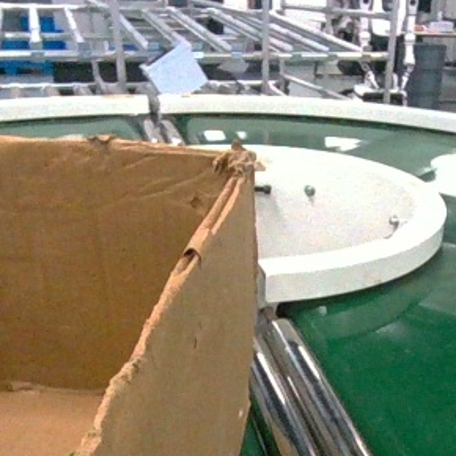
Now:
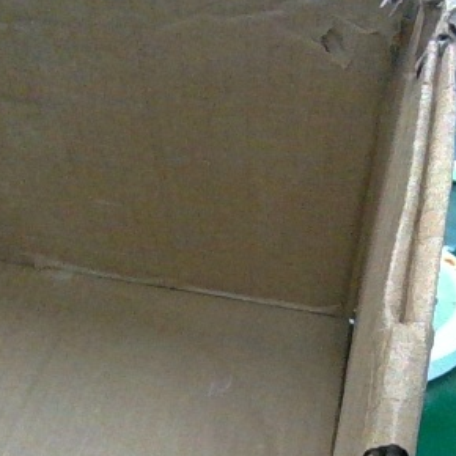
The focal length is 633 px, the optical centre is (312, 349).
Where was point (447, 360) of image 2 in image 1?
[407, 260]
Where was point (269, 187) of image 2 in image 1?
out of view
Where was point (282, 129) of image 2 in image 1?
out of view
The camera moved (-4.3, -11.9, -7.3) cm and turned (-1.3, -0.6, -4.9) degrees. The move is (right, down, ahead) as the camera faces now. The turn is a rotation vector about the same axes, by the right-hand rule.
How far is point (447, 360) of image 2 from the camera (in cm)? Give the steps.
Match in image 1: (407, 260)
Lens distortion: small
Corrected for the turn = (407, 260) rotated by (1.3, 0.6, 4.9) degrees = (422, 254)
Shift in y = 254 - 360 = -106 px
Pixels from centre = 254 - 349 = -95 px
Depth = (focal length * move down - pixels from centre * move ahead) / shift = (633 * (-11.9) - (-95) * (-7.3)) / (-106) = (-7532.7 - 693.5) / (-106) = -8226.2 / (-106) = 77.6 cm
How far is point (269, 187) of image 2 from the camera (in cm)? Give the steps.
Match in image 1: out of view, so can't triangulate
Depth by eye: about 27.8 cm
